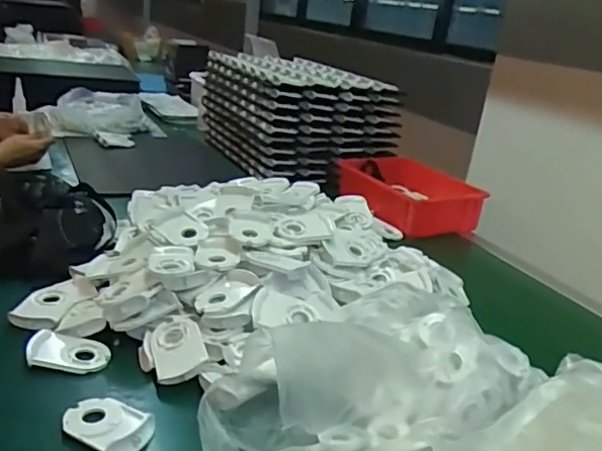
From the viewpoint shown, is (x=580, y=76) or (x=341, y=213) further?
(x=580, y=76)

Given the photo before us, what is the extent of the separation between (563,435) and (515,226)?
1.654 m

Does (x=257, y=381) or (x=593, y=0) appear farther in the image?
(x=593, y=0)

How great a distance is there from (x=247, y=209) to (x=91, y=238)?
0.240 meters

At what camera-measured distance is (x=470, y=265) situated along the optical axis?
4.246ft

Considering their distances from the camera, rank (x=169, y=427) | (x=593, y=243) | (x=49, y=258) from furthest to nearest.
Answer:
1. (x=593, y=243)
2. (x=49, y=258)
3. (x=169, y=427)

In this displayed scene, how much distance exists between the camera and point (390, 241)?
1.142 m

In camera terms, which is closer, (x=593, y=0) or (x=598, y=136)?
(x=593, y=0)

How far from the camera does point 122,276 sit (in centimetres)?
74.8

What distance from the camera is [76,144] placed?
1.501 m

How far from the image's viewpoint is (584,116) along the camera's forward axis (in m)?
1.658

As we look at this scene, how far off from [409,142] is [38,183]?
0.913 meters

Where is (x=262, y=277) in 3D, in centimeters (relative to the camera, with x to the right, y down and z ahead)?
(-4.8, 6.5, 71.4)

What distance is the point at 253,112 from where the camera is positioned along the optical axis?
134.3cm

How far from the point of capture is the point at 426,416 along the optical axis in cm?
57.0

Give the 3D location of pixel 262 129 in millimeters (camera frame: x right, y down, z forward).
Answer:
(-88, -219, 1309)

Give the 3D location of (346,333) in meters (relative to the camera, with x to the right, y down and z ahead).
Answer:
(0.045, 0.108, 0.569)

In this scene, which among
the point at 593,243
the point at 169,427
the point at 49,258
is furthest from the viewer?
the point at 593,243

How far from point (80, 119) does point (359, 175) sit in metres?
0.799

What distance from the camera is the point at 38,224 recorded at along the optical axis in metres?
0.862

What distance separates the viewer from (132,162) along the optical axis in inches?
59.79

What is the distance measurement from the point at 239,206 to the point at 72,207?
10.38 inches

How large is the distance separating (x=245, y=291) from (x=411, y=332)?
20.8 centimetres
